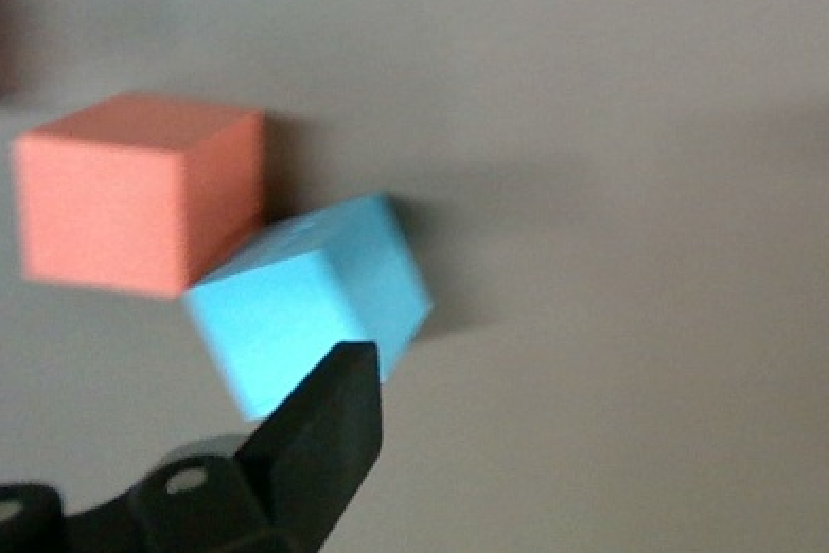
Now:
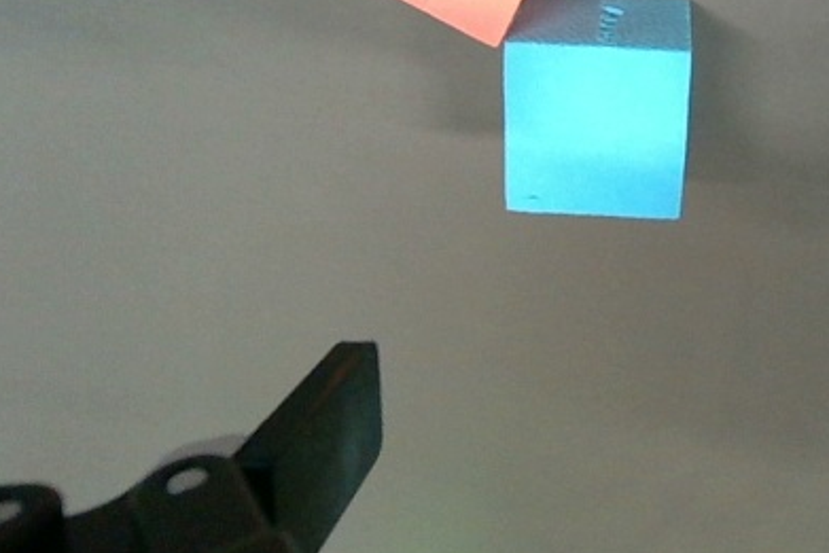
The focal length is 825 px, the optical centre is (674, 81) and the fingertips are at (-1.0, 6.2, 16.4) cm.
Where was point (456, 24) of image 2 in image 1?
[143, 292]
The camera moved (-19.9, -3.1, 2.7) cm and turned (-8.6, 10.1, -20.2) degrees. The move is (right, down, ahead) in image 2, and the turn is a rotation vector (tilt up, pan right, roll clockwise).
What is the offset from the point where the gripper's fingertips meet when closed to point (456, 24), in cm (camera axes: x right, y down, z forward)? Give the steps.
Match in image 1: (143, 292)
Lens distortion: small
Without the rotation = (143, 292) rotated by (8.6, -10.1, 20.2) degrees = (-108, -61)
Shift in x = -108 − 456 = -564 px
Pixels from centre = -108 − 674 = -782 px
Depth = (focal length × move right − pixels from centre × move ahead) ÷ shift = (825 × (-19.9) − (-782) × 2.7) ÷ (-564) = (-16417.5 − (-2111.4)) ÷ (-564) = -14306.1 ÷ (-564) = 25.4 cm
Right of the camera = (x − centre x) × depth ÷ focal length = (456 − 674) × 25.4 ÷ 825 = -6.7 cm
Down from the camera = (y − centre y) × depth ÷ focal length = (24 − 81) × 25.4 ÷ 825 = -1.8 cm
Offset = (right, down, depth) − fingertips = (-6.7, -1.8, 25.4) − (-1.0, 6.2, 16.4) = (-5.7, -8.0, 9.0) cm
Would closing now pinch that exact spot? no
